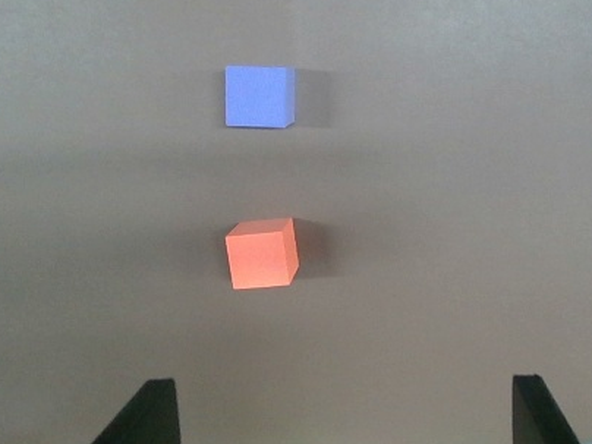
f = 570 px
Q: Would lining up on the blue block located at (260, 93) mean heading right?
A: no
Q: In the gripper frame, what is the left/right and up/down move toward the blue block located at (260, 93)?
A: It's 4.3 inches left and 3.9 inches up.
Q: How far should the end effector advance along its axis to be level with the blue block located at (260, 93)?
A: About 16.6 inches, forward only.
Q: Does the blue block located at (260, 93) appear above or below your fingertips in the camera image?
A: In the camera image, the blue block located at (260, 93) is above the fingertips.
